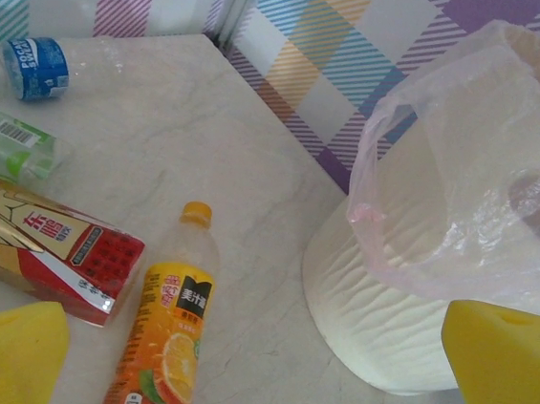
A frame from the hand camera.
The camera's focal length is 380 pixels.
Suppose the image were accidentally flipped top-to-bottom. On which side of centre would the blue-labelled bottle located at column 32, row 69 then be, left or right?
Answer:
left
Sweeping your eyes across from the right edge, would the red-labelled bottle located at column 42, row 245 be seen after or before the midpoint?
Answer:
after
Sweeping upward from the bottom border of the picture, would the red-labelled bottle located at column 42, row 245 be reached after the blue-labelled bottle located at column 32, row 69?
Answer:
no
